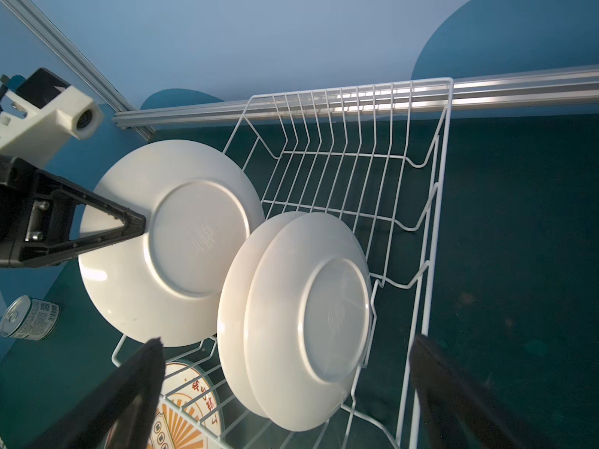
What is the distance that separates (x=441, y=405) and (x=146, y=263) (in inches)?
8.35

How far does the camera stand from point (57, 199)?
17.4 cm

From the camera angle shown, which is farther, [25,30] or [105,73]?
[105,73]

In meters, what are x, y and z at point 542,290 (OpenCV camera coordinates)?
(0.271, 0.068, 0.311)

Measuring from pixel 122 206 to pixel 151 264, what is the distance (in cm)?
5.2

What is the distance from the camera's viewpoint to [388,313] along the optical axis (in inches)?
13.63

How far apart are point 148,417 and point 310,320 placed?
0.527ft

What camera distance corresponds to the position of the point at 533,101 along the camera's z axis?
0.340 m

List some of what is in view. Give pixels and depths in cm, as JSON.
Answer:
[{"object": "round cream-white plate", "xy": [169, 240], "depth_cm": 22.4}]

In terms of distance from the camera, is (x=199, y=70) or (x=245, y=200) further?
(x=199, y=70)

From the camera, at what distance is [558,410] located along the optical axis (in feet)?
0.890

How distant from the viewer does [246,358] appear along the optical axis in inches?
8.28

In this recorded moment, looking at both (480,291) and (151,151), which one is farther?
(480,291)

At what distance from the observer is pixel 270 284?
22.1 centimetres

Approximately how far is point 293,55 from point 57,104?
14.63 inches

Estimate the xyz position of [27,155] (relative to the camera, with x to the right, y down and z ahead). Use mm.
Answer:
(-215, -50, 180)

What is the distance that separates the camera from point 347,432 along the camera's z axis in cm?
30.5

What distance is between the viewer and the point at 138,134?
767mm
